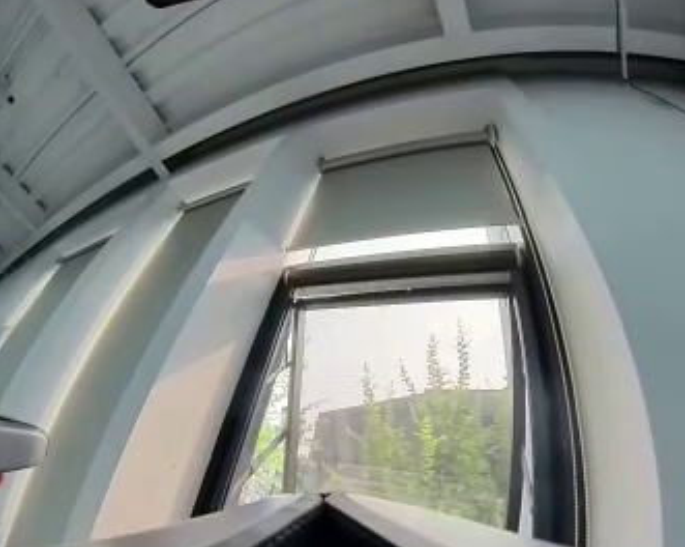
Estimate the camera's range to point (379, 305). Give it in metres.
0.978
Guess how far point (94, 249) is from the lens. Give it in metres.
2.129
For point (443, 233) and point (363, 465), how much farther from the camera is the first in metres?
0.128
